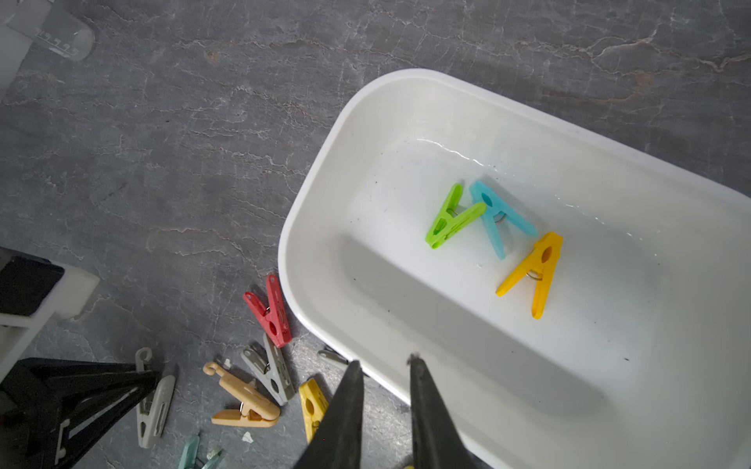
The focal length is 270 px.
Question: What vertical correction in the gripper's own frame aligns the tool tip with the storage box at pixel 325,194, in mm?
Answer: up 27 millimeters

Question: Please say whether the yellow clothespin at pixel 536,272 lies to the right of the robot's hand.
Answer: yes

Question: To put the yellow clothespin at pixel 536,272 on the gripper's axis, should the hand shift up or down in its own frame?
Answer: down

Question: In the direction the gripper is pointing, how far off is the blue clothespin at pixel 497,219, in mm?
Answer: 118 millimeters

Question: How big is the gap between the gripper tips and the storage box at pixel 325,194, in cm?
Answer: 11.5 centimeters

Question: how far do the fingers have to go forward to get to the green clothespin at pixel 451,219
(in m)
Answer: 0.115 meters

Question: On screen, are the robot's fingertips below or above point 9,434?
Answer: above

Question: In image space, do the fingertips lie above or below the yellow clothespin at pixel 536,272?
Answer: below

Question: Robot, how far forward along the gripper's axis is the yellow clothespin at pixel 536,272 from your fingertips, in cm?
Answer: 9.2 centimeters

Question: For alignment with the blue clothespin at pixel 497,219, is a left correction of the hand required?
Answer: no

